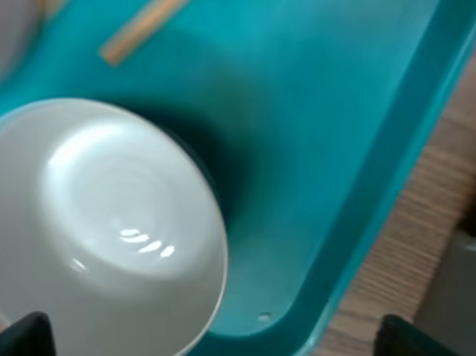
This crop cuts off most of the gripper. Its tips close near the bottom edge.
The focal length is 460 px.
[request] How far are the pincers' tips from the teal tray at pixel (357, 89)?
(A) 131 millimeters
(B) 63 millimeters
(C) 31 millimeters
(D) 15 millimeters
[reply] (A)
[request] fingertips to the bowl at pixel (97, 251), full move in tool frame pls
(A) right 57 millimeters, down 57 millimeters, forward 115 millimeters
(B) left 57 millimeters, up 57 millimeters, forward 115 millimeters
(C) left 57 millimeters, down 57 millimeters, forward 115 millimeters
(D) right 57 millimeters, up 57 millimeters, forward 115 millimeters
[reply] (C)
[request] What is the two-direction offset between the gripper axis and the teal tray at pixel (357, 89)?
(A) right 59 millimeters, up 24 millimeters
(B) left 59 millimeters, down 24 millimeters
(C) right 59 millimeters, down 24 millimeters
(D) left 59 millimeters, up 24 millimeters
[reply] (A)
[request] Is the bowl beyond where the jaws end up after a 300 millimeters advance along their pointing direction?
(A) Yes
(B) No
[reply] (B)
